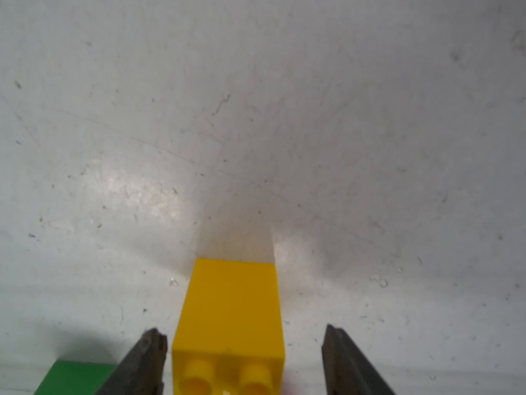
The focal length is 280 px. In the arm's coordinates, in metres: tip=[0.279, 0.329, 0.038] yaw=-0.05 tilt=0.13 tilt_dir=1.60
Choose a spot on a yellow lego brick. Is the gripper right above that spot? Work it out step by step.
Yellow lego brick: pixel (231, 324)
Going straight down, the gripper lands at: (247, 345)
Offset right in the image ≈ -0.005 m
Offset up in the image ≈ 0.013 m
Image right, in the arm's axes = (cos(yaw), sin(yaw)) = (cos(-0.05), sin(-0.05)) = (0.999, -0.050)
Image up, in the arm's axes = (-sin(yaw), cos(yaw)) = (0.050, 0.999)
Move = offset right × image right + offset up × image up = -0.005 × (0.999, -0.050) + 0.013 × (0.050, 0.999) = (-0.004, 0.013) m
New position = tip + move = (0.279, 0.329) + (-0.004, 0.013) = (0.275, 0.342) m
Distance to move = √((-0.004)² + 0.013²) = 0.014 m
Lined up (within 0.02 m)? 0.014 < 0.02, so yes
